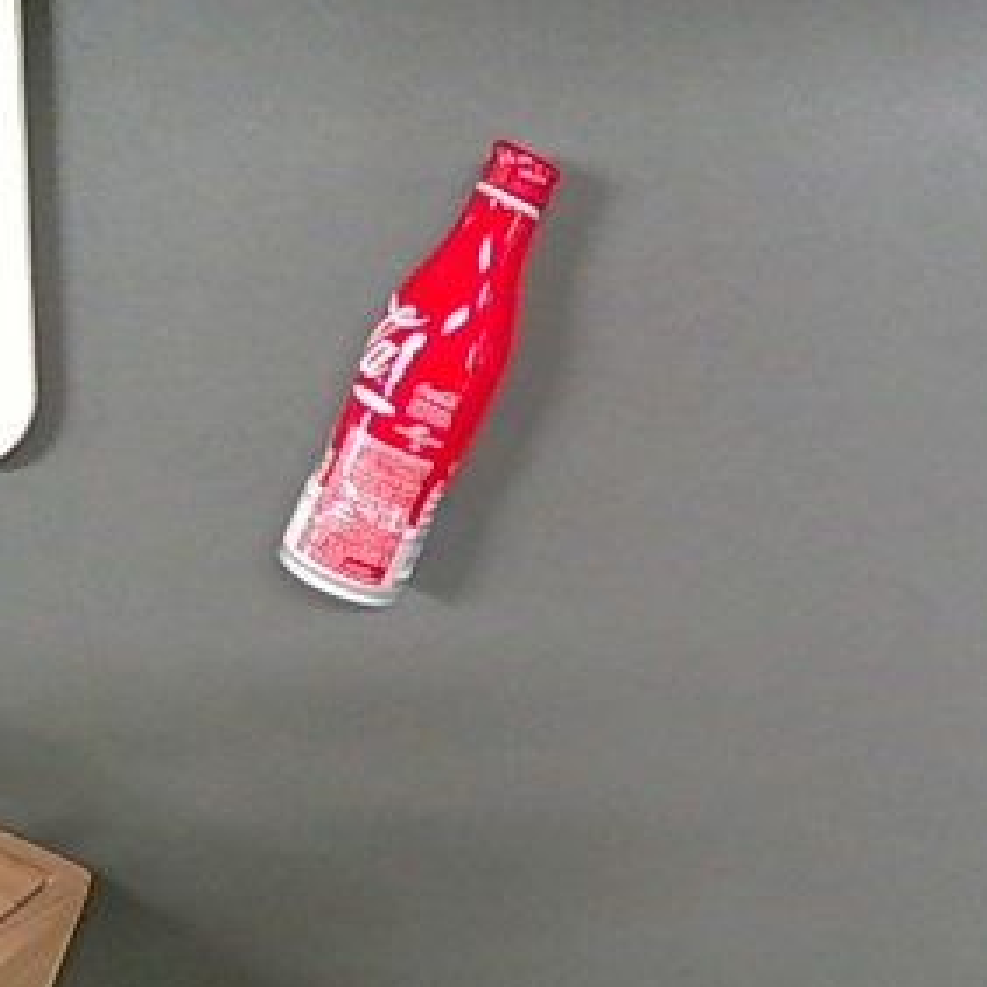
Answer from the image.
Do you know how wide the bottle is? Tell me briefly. I'd estimate 0.049 m.
